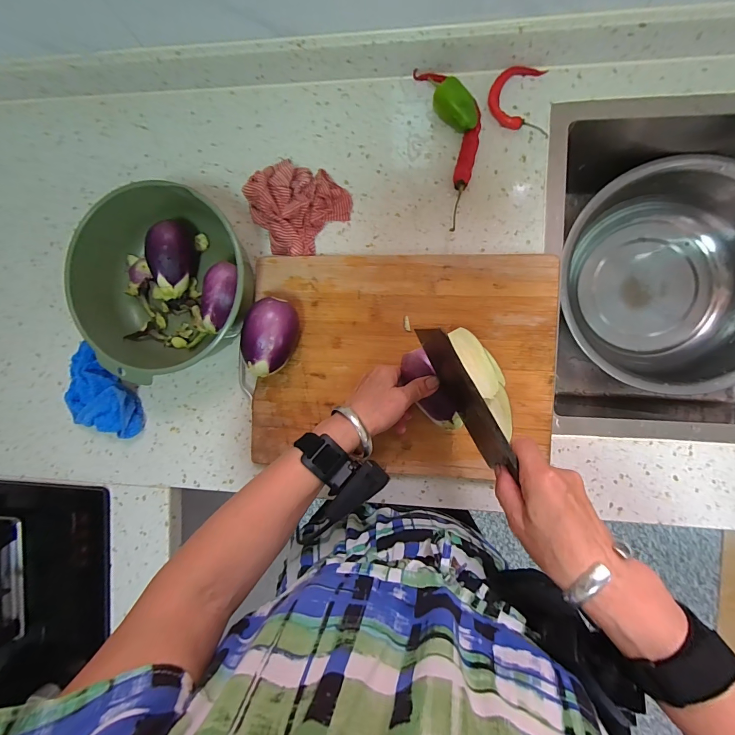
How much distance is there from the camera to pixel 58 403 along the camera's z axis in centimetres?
55.6

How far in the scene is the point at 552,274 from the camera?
0.440 metres

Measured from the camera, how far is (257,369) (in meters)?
0.432

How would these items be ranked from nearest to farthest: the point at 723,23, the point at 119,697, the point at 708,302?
the point at 119,697 < the point at 723,23 < the point at 708,302

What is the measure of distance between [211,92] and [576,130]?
0.621 metres

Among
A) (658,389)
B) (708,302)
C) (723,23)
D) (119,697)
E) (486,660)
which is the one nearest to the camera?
(119,697)

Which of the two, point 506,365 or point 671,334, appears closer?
point 506,365

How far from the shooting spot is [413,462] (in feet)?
1.539

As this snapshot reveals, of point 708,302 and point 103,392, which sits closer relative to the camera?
point 103,392

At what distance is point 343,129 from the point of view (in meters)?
0.482

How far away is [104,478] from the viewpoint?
1.778ft

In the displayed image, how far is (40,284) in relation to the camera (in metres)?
0.546

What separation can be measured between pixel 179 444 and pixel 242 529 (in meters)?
0.288

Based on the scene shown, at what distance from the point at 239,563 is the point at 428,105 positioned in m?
0.575

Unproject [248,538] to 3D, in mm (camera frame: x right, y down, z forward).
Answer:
(-101, 145, 299)

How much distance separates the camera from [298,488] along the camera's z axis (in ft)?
1.073

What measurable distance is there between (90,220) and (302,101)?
316 millimetres

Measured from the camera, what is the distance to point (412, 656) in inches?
9.20

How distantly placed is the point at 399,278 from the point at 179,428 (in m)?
0.389

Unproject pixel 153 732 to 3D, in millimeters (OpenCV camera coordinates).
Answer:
(-109, 186, 179)

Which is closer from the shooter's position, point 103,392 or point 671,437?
point 671,437

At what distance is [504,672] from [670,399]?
60.4 centimetres

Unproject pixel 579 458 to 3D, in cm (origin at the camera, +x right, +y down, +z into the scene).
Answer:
(27.8, 11.9, 46.0)
